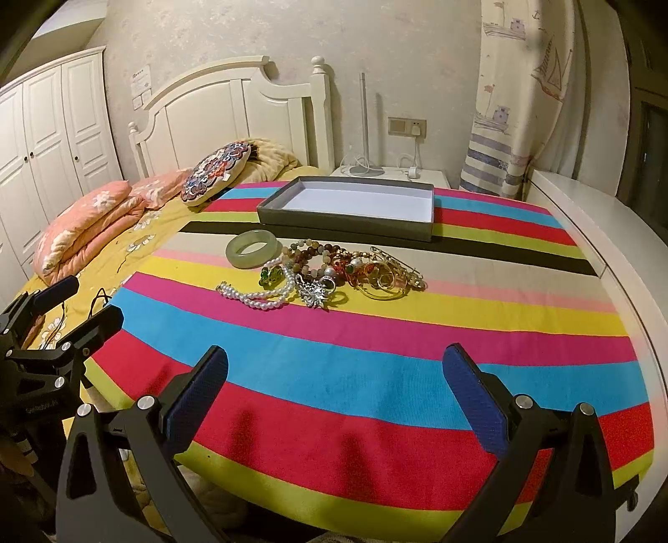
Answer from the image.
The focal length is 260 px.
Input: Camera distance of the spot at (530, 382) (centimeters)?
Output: 17.7 centimeters
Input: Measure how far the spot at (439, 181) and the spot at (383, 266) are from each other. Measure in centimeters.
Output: 86.0 centimeters
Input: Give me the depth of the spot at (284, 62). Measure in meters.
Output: 0.917 meters
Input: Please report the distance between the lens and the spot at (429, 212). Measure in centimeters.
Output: 43.0 centimeters
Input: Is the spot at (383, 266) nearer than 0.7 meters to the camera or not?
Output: yes
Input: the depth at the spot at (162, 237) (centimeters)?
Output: 82.5 centimeters
